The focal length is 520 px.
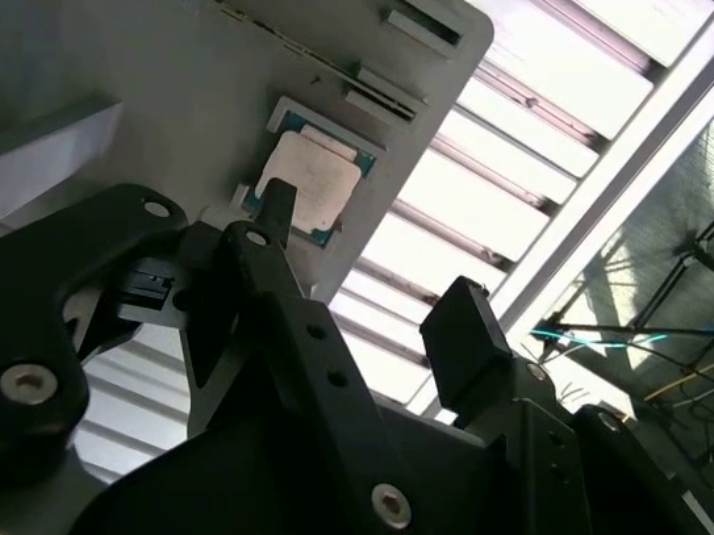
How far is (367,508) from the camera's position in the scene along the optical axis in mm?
62

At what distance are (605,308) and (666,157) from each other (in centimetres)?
111.2

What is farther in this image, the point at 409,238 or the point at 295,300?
the point at 409,238

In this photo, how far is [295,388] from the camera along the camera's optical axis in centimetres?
7.8

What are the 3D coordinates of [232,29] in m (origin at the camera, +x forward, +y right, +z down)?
(0.236, -0.057, -0.108)

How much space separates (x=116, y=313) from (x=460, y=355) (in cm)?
8.5

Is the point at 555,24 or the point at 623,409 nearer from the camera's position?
the point at 555,24

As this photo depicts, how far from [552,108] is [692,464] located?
126.1 cm

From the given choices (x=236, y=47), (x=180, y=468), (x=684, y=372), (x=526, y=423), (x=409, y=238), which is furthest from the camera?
(x=684, y=372)

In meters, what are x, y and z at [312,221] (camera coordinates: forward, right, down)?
(0.263, -0.023, -0.023)

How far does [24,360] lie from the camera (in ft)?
0.20

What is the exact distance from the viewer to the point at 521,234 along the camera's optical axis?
0.29m

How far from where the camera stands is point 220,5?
0.23 meters

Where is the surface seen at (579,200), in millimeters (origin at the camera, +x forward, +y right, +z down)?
(285, 119, -36)

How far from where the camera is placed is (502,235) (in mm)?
293

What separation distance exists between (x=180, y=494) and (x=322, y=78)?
219mm

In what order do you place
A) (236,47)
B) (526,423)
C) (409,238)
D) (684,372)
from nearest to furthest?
1. (526,423)
2. (236,47)
3. (409,238)
4. (684,372)

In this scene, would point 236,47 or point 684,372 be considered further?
point 684,372

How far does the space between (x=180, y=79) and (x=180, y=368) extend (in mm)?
178

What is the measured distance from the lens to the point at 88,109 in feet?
0.75

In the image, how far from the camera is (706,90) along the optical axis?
259 millimetres

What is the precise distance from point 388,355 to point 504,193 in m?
0.12

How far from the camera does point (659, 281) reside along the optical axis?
1254 millimetres
